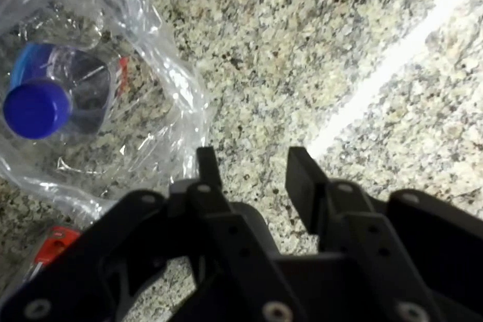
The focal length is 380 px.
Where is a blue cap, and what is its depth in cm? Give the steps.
Position in the image: (37, 104)
Edge pixels: (9, 126), (63, 90)
Apparent span = √((63 − 9)² + (126 − 90)²) = 65 px
Actual span ≈ 3.4 cm
Depth = focal length × actual span ÷ apparent span = 380 × 3.4 ÷ 65 = 19.9 cm
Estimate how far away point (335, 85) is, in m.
0.38
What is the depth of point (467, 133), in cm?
40.2
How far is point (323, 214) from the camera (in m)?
0.12
